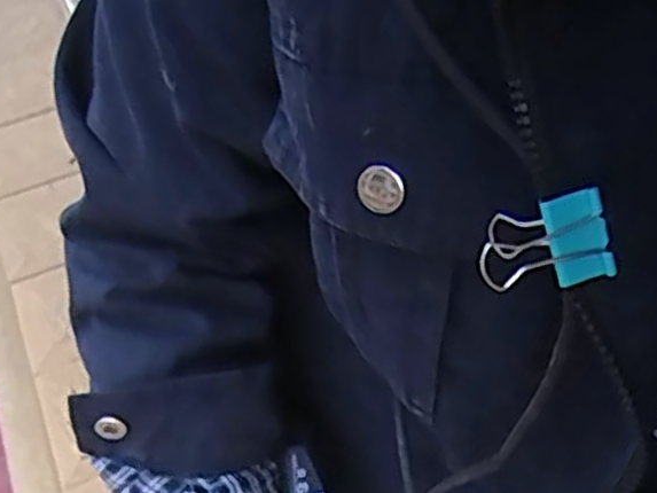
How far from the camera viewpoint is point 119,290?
38.4cm

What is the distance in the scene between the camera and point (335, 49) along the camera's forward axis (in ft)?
0.783

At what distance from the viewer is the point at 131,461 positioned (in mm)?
372

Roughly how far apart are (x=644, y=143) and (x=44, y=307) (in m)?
0.557

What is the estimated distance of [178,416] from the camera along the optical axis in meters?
0.360

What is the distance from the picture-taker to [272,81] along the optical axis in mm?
293

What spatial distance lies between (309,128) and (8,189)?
0.567 m

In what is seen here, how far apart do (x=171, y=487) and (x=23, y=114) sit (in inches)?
22.12

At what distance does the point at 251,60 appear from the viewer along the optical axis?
288 mm

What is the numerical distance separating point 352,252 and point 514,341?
6.4 centimetres

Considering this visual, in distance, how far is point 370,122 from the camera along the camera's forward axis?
0.806ft

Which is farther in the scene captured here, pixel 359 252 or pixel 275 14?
pixel 359 252

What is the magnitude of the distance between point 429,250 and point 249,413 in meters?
0.160

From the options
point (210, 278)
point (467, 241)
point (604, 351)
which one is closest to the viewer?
point (604, 351)

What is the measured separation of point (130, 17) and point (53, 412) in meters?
0.378

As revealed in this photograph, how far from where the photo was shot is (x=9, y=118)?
2.678 feet

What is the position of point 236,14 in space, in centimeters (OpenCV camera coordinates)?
(-3.1, -7.8, 27.7)

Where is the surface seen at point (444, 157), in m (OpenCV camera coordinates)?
(0.034, -0.026, 0.244)

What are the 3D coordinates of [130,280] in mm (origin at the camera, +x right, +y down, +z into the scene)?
(-92, 16, 382)

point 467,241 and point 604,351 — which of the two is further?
point 467,241

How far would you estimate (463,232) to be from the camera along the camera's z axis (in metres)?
0.257

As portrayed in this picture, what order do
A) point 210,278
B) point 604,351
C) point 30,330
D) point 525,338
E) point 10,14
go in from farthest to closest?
point 10,14 > point 30,330 > point 210,278 > point 525,338 > point 604,351

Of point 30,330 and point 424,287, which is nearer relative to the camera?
point 424,287
